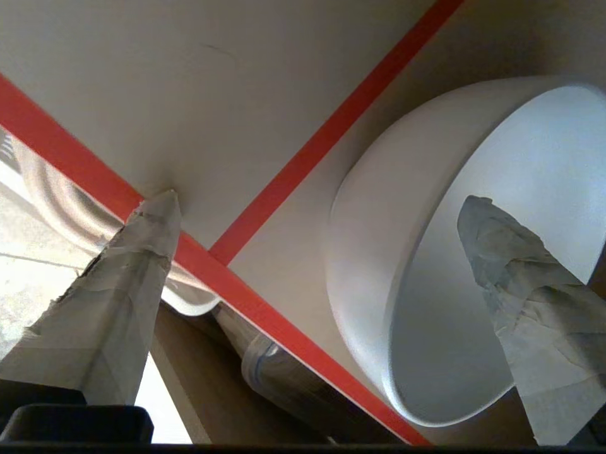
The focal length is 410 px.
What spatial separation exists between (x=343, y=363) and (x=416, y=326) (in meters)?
0.048

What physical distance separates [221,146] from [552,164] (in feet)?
0.400

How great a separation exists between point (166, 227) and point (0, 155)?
236 millimetres

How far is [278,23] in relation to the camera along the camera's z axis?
0.418 ft

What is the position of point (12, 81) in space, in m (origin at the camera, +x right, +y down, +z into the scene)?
(-0.071, -0.036, 0.096)

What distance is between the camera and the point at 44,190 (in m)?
0.198

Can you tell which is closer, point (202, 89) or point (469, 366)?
point (202, 89)

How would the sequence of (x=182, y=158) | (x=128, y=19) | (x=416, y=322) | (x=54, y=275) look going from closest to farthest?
(x=128, y=19) < (x=182, y=158) < (x=416, y=322) < (x=54, y=275)

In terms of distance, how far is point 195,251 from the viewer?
139mm

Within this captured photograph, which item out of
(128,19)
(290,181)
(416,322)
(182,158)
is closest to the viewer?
(128,19)

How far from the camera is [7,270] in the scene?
0.538 metres

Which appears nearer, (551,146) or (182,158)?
(182,158)

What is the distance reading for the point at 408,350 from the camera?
0.164 metres

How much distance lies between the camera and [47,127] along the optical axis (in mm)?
103

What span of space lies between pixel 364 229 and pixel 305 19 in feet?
0.233

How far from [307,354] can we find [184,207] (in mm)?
95

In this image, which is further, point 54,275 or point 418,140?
point 54,275

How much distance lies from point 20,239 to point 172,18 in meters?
0.555

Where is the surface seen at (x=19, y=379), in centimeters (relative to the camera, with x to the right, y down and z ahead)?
(-5.0, 2.7, 6.9)

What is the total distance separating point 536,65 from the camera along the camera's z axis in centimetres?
20.5

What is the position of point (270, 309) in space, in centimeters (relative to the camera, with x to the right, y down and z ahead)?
(-1.4, 3.3, 16.6)

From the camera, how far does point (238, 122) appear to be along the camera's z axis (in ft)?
0.431

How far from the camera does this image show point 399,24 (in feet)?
0.495
